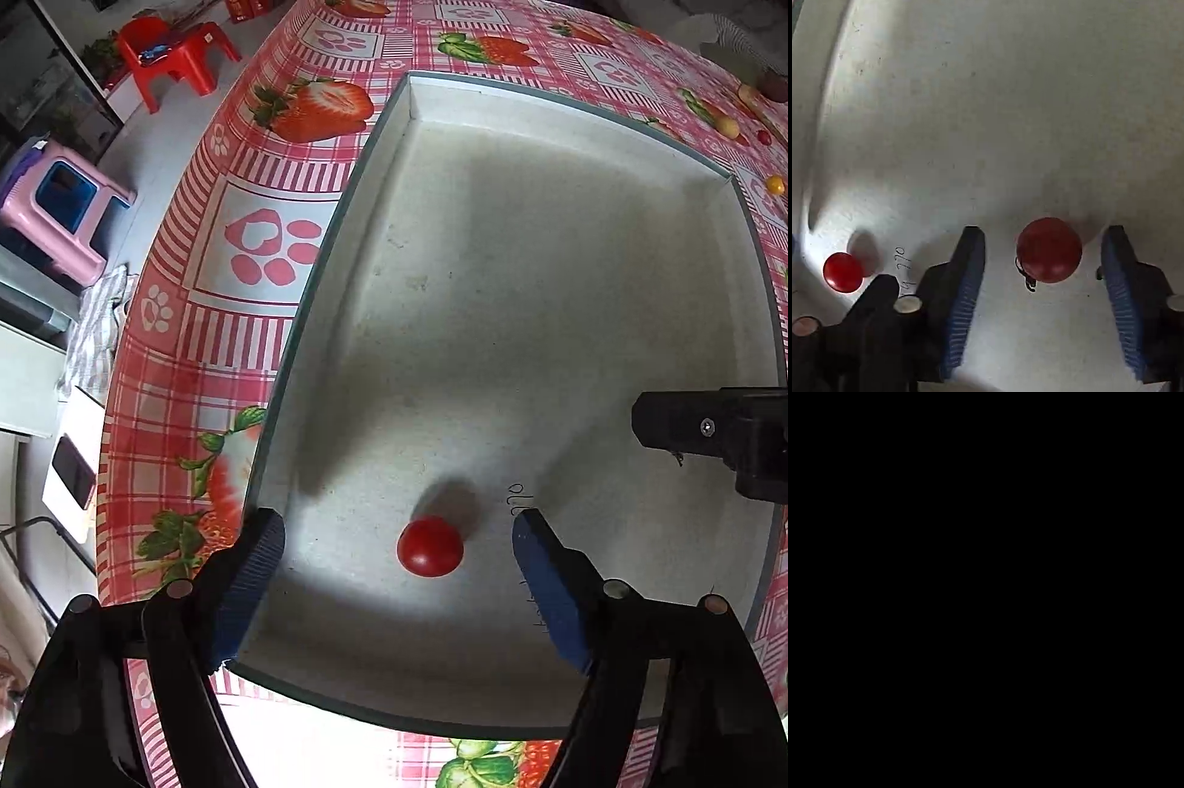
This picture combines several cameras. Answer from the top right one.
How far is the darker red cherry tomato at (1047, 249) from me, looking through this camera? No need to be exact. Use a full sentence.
Looking through the camera, the darker red cherry tomato at (1047, 249) is about 11 cm away.
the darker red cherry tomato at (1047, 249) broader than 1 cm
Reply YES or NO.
YES
